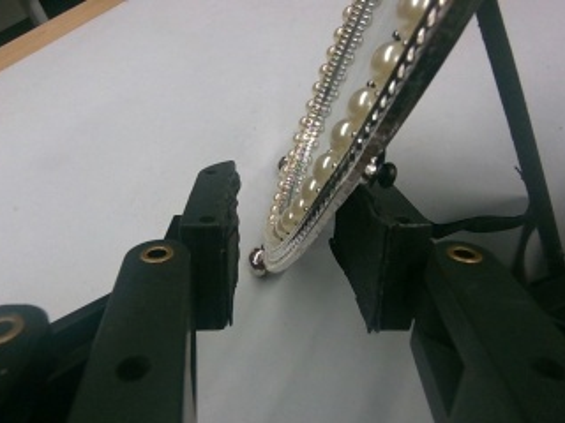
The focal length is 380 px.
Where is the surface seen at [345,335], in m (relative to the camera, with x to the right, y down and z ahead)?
(0.023, 0.046, 0.142)

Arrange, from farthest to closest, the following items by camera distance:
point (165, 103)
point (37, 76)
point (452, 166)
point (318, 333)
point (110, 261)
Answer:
point (37, 76) → point (165, 103) → point (452, 166) → point (110, 261) → point (318, 333)

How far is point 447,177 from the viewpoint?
189 mm

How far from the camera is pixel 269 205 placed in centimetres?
18.6

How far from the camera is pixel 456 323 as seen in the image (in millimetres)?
65

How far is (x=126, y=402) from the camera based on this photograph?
47mm

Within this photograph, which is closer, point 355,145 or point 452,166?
point 355,145

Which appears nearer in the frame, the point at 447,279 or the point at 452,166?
the point at 447,279

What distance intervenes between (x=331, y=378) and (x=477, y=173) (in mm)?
122

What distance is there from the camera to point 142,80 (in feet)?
0.89

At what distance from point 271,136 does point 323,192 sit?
135mm

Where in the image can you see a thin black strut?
[521,133]

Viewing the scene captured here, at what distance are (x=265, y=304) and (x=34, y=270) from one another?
4.30 inches

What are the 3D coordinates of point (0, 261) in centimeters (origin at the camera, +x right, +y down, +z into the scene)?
(-13.4, 2.4, 17.4)

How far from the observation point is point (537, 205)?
0.17 metres

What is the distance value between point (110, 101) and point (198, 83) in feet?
0.20

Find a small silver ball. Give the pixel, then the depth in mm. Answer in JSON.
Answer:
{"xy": [256, 259], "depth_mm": 160}

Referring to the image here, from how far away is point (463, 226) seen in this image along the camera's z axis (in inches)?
6.71

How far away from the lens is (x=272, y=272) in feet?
0.53
